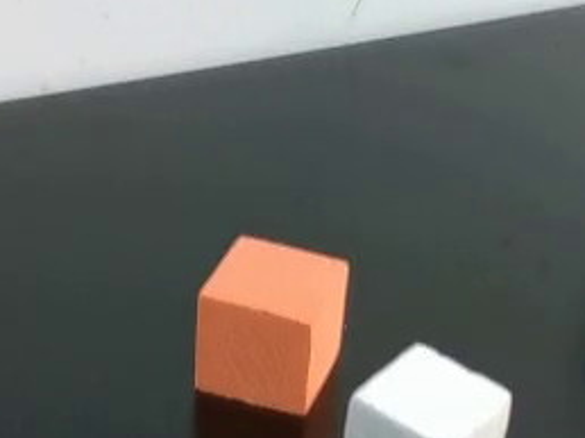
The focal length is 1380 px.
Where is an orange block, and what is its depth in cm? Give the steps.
Position in the image: (270, 307)
Edge pixels: (249, 403), (288, 245)
Size in pixels = sqrt((288 - 249)^2 + (403 - 245)^2) = 163 px
Actual size ≈ 5.1 cm
Depth = focal length * actual size / size in pixels = 1380 * 5.1 / 163 = 43.2 cm
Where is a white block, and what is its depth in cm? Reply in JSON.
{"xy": [427, 420], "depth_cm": 38.1}
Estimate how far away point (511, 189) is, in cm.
56.5
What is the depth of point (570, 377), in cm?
45.4
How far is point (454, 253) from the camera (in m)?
0.515
